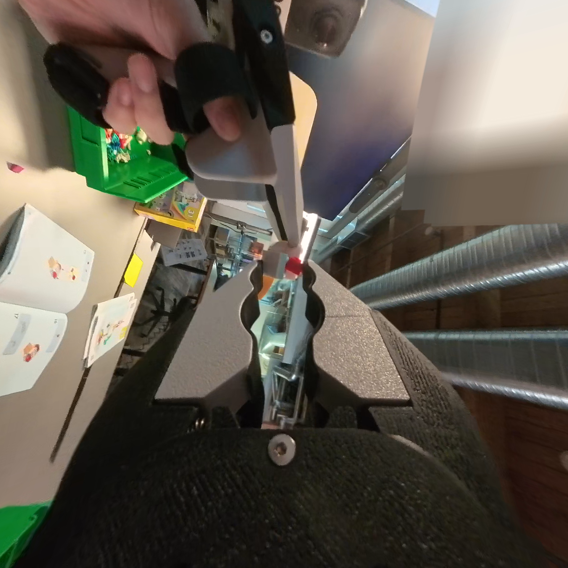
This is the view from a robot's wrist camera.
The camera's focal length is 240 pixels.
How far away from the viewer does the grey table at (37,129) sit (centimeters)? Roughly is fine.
29 centimeters
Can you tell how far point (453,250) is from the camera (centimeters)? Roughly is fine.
206 centimeters
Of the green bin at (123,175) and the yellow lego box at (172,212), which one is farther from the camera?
the yellow lego box
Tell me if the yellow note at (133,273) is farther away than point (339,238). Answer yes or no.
no
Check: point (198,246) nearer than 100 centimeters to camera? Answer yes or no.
no
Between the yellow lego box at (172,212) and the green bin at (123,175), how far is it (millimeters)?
158 millimeters
